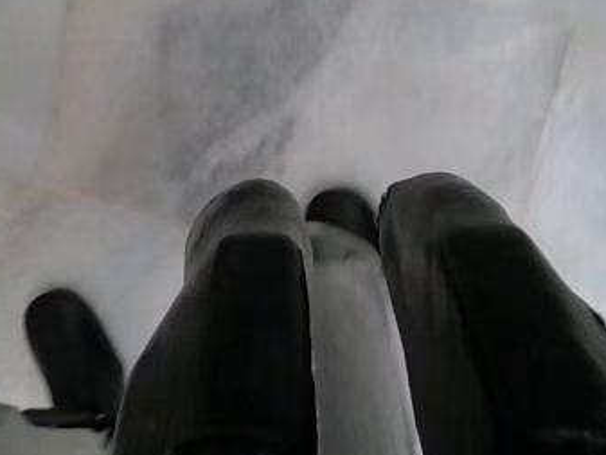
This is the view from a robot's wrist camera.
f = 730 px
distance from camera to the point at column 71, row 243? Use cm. Approximately 67.0 cm
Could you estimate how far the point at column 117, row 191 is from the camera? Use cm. Approximately 66.1 cm
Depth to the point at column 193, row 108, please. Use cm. Approximately 64.8 cm
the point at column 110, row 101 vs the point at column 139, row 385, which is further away The point at column 110, row 101
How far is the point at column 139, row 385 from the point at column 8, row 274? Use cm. Approximately 66.7 cm
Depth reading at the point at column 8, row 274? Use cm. Approximately 67.9 cm
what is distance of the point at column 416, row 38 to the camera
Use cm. Approximately 62.7 cm
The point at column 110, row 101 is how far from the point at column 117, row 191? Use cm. Approximately 8.4 cm
